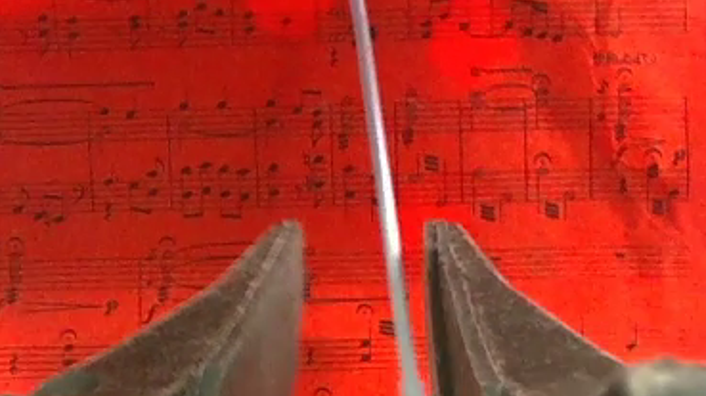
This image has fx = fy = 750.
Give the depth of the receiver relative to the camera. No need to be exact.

no receiver in view

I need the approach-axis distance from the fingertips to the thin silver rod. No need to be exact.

2 centimeters

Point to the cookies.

not found

